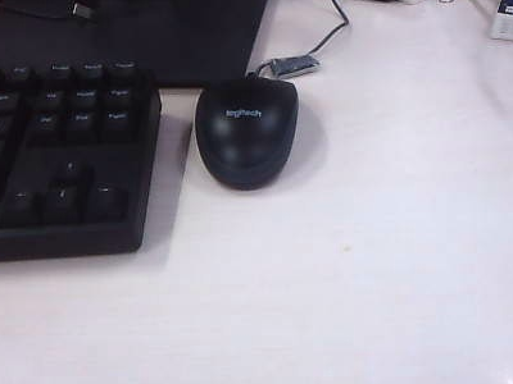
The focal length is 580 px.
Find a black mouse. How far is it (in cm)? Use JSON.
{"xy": [246, 114], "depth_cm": 32.9}
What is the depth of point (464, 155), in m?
0.35
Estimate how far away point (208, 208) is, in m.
0.32
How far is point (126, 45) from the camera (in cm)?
46.3
